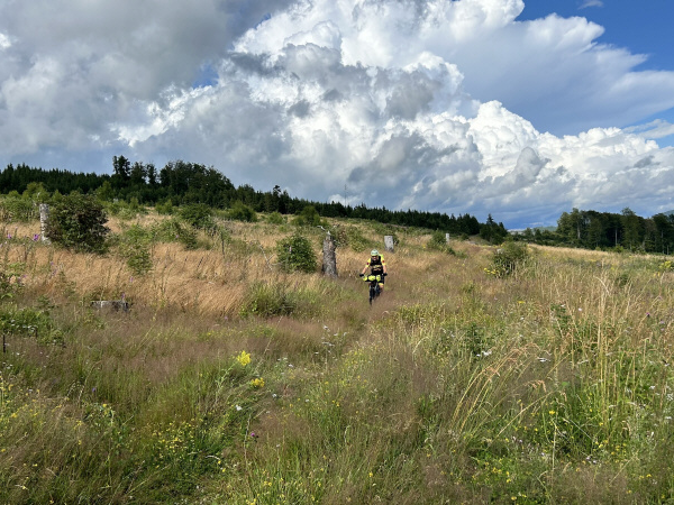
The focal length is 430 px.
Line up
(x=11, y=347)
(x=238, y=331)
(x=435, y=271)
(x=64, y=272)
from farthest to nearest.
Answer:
1. (x=435, y=271)
2. (x=64, y=272)
3. (x=238, y=331)
4. (x=11, y=347)

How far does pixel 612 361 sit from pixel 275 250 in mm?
13868

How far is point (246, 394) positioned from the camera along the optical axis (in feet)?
13.6

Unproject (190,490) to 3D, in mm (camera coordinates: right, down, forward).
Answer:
(-961, 1579, 2885)

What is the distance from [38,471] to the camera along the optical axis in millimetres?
2594

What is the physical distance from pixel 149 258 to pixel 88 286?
7.54 ft

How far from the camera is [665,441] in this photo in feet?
9.18

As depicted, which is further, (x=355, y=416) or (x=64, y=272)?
(x=64, y=272)

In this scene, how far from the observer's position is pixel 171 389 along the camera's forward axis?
4.06 meters

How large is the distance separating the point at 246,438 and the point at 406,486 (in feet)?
4.40

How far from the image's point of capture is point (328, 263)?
14037mm

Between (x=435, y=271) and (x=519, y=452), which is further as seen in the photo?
(x=435, y=271)

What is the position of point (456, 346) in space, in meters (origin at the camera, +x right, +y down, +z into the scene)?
(1.36, 1.06, 4.72)

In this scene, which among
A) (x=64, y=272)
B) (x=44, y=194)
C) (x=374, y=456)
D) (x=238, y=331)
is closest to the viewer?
(x=374, y=456)

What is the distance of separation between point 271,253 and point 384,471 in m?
14.1

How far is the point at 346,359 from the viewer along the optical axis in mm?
4800

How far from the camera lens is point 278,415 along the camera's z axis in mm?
3599

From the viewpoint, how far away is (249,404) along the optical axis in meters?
3.98

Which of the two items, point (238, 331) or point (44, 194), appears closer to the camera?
point (238, 331)

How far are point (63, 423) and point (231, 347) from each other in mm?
2483

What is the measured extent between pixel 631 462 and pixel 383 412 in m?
1.67

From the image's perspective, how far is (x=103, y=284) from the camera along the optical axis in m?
8.08

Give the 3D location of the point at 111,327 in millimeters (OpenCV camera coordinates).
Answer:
(-3018, 1010, 5962)
